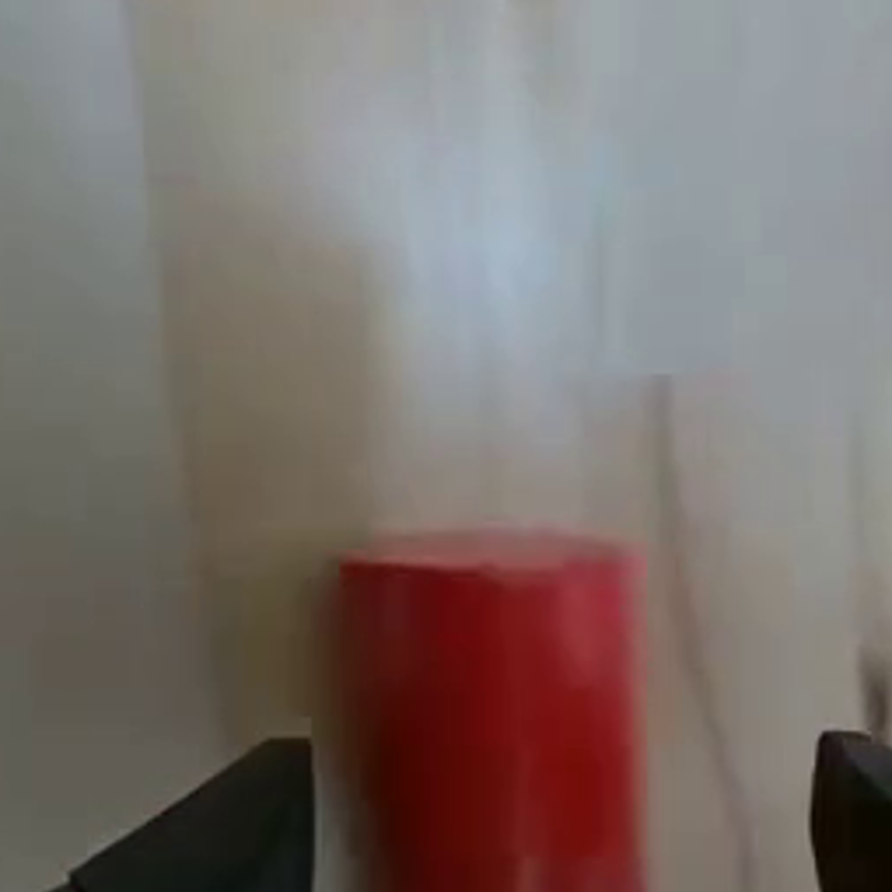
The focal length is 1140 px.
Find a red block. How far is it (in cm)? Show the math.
Pixel: (480, 613)
Edges: (376, 857), (638, 846)
Apparent size = sqrt((638 - 376)^2 + (857 - 846)^2) = 262 px
Physical size: about 2.7 cm
Distance = focal length * physical size / apparent size = 1140 * 2.7 / 262 = 11.7 cm
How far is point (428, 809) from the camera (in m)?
0.11
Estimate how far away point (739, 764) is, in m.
0.14
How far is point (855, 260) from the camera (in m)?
0.13
